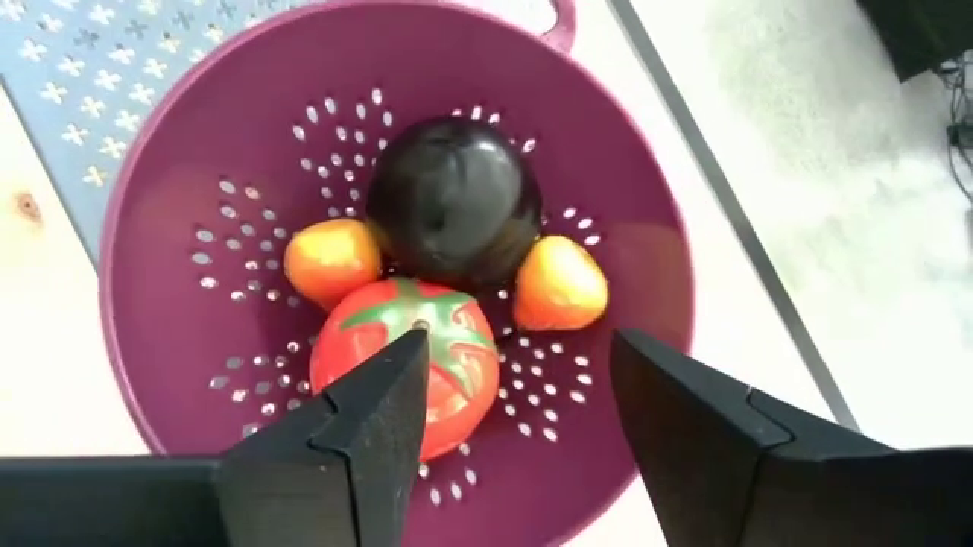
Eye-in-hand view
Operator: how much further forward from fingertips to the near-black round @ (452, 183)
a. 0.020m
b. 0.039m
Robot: b. 0.039m
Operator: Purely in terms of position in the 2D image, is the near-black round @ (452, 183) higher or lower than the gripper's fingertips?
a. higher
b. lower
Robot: a. higher
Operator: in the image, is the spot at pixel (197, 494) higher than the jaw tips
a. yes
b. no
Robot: b. no
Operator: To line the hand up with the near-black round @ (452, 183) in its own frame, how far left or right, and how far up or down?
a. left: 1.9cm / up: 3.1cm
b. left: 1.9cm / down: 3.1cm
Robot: a. left: 1.9cm / up: 3.1cm
